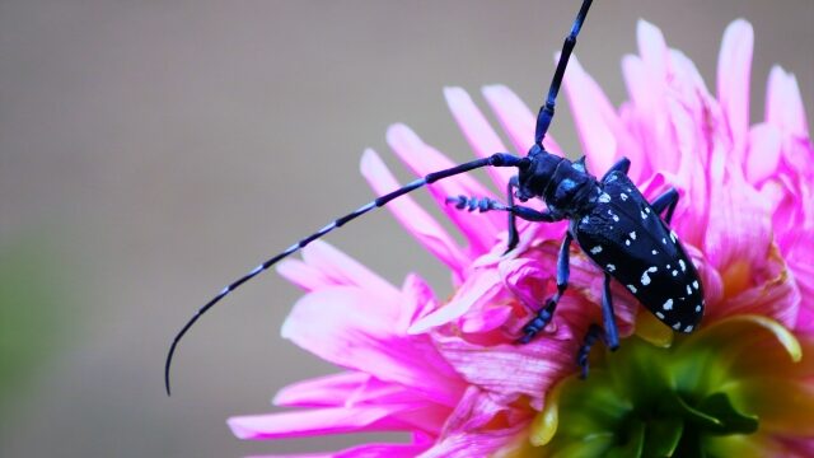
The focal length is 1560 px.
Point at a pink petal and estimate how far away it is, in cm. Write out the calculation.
Position in the image: (337, 420)
Endpoints: (230, 425), (447, 412)
Size in the image = √((447 − 230)² + (425 − 412)²) = 217 px
Actual size ≈ 2.6 cm
Depth = focal length × actual size / size in the image = 1560 × 2.6 / 217 = 18.7 cm
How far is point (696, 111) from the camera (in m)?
0.186
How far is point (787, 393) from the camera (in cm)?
18.6
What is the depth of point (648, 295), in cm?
17.8
